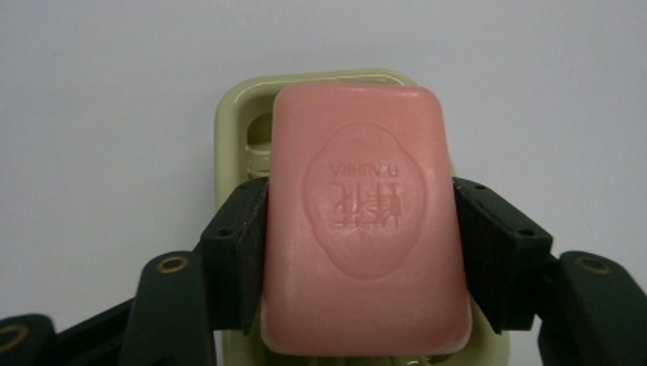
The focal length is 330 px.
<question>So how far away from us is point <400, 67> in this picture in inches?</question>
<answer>Roughly 7.1 inches.</answer>
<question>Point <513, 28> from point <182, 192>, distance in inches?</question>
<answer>Roughly 8.3 inches.</answer>
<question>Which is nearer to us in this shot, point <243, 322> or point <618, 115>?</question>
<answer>Point <243, 322>.</answer>
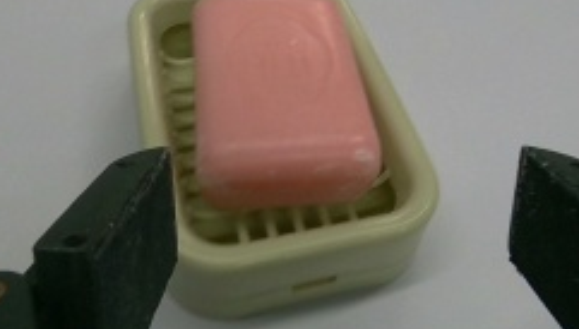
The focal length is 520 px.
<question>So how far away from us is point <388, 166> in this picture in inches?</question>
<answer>Roughly 6.6 inches.</answer>
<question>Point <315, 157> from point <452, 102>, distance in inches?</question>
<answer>Roughly 4.0 inches.</answer>
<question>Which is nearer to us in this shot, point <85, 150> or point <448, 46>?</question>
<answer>Point <85, 150>.</answer>
